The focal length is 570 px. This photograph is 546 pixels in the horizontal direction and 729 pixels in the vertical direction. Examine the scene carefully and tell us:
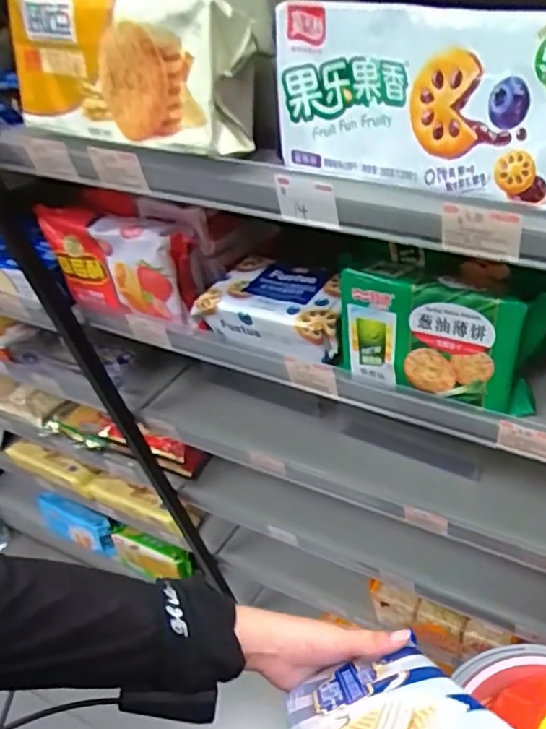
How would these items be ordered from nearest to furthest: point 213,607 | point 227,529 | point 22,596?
point 22,596, point 213,607, point 227,529

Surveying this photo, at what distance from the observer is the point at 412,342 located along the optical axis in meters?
0.501

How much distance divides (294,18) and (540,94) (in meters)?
0.173

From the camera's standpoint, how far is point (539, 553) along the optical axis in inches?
21.96

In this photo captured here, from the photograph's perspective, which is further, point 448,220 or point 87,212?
point 87,212

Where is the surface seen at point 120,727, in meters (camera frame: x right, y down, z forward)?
(-0.287, 0.674, 0.990)

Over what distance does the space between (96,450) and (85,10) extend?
26.47 inches

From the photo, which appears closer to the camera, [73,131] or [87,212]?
[73,131]

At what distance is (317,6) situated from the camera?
1.436 feet

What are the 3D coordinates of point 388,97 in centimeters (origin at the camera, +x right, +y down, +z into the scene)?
(8.4, -17.0, 43.1)

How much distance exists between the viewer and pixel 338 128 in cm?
45.8

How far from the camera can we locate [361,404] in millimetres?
556

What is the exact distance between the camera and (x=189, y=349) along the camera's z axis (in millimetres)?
673

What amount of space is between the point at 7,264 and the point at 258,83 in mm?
406

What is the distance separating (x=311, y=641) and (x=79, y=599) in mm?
160

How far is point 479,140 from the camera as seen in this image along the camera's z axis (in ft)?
1.292

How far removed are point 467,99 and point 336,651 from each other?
0.382 metres

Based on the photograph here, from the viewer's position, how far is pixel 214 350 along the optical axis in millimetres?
656

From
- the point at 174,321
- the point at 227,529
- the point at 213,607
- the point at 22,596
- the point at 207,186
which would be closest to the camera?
the point at 22,596

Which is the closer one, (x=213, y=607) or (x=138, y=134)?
(x=213, y=607)

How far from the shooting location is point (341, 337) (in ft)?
1.799

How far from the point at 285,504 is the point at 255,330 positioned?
0.383 metres

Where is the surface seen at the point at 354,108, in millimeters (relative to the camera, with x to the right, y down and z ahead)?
(63, -167, 446)
